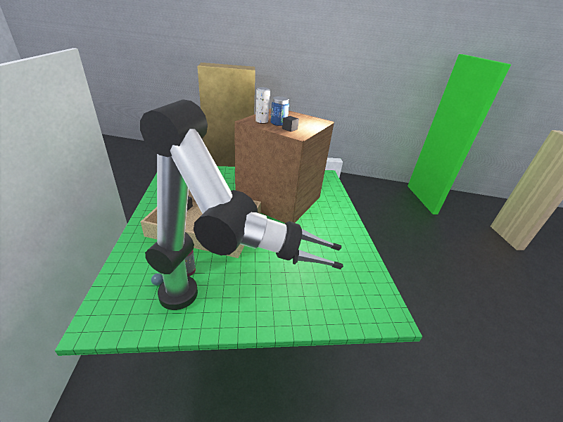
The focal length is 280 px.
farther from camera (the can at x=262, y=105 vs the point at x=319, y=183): the point at x=319, y=183
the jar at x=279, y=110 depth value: 114.2 cm
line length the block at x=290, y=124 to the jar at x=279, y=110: 8.0 cm
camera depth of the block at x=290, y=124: 112.1 cm
